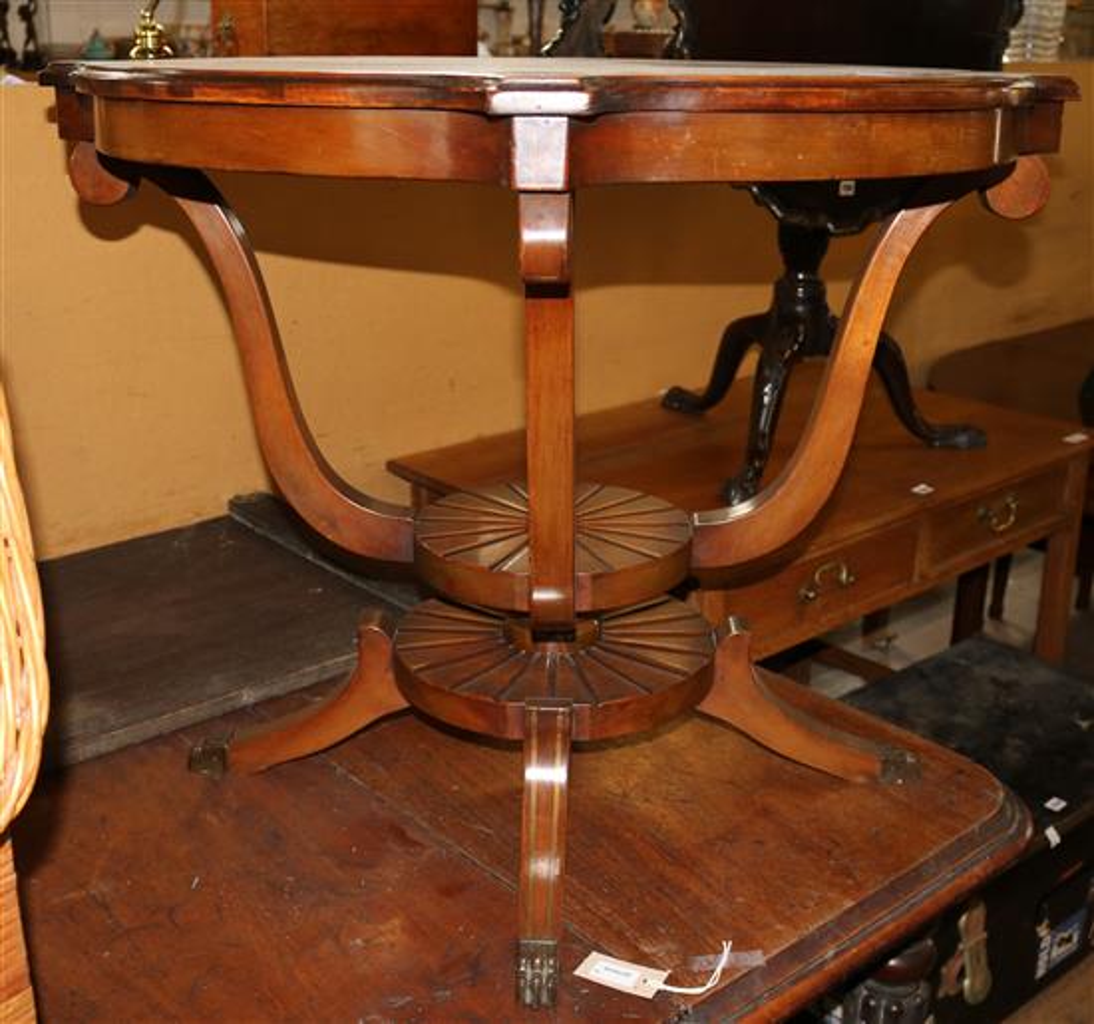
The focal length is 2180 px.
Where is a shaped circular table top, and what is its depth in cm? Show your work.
Pixel: (563, 90)
Endpoints: (62, 114), (1057, 122)
Apparent span = sqrt((1057 - 62)^2 + (122 - 114)^2) = 995 px
Actual span ≈ 77.6 cm
Depth = focal length * actual span / apparent span = 2180 * 77.6 / 995 = 170.0 cm
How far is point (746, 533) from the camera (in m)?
2.092
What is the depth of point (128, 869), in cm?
204.7
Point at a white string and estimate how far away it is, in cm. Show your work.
Pixel: (709, 983)
Endpoints: (663, 991), (732, 947)
Apparent span = sqrt((732 - 663)^2 + (991 - 947)^2) = 82 px
Actual span ≈ 7.0 cm
Depth = focal length * actual span / apparent span = 2180 * 7.0 / 82 = 186.1 cm
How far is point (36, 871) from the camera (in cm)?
204.7
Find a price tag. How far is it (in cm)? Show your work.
Pixel: (621, 975)
Endpoints: (577, 965), (661, 985)
Apparent span = sqrt((661 - 577)^2 + (985 - 965)^2) = 86 px
Actual span ≈ 7.4 cm
Depth = focal length * actual span / apparent span = 2180 * 7.4 / 86 = 187.6 cm
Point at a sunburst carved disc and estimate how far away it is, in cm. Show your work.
Pixel: (577, 671)
Endpoints: (398, 667), (709, 667)
Apparent span = 709 - 398 = 311 px
Actual span ≈ 28.9 cm
Depth = focal length * actual span / apparent span = 2180 * 28.9 / 311 = 202.6 cm
